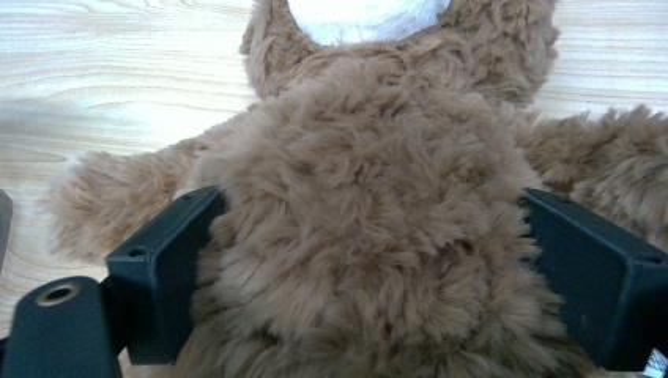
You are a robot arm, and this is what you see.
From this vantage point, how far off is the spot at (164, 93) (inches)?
~10.1 in
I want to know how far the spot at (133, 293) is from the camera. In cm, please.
~6.3 cm
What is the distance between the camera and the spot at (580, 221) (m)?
~0.070 m
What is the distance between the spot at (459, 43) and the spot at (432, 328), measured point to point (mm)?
~124 mm
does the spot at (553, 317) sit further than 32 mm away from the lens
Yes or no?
yes
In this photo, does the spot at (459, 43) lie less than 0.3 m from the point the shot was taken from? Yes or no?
yes
